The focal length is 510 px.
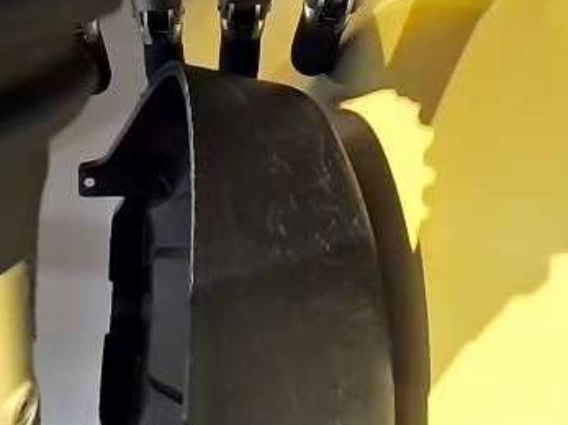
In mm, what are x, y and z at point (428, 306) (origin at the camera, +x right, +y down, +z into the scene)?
(33, 22, 129)

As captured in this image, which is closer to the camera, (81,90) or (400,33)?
(81,90)

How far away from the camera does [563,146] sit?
0.362ft

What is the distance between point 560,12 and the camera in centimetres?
11.3

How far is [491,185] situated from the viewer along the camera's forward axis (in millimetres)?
121

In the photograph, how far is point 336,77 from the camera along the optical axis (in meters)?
0.16

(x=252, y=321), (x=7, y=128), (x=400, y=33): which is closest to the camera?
(x=7, y=128)

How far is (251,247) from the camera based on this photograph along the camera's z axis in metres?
0.11

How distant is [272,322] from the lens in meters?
0.11

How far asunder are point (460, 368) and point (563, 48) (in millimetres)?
71

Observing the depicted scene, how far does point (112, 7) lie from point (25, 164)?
22 mm

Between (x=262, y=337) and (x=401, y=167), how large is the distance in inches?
2.43

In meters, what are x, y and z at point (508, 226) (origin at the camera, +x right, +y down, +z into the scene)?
(0.046, 0.003, 0.117)

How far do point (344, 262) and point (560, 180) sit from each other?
4.5cm

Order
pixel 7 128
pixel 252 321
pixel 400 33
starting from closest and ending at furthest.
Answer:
pixel 7 128 < pixel 252 321 < pixel 400 33

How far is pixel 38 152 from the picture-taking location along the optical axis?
6.0 cm

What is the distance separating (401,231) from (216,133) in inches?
2.14

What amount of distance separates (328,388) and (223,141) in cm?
5.7

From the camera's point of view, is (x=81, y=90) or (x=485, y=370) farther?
(x=485, y=370)

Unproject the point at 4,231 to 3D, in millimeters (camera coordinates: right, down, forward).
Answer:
(-36, 3, 64)

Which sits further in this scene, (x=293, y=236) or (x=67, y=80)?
(x=293, y=236)

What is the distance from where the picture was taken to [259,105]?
0.13 m

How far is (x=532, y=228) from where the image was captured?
0.371ft
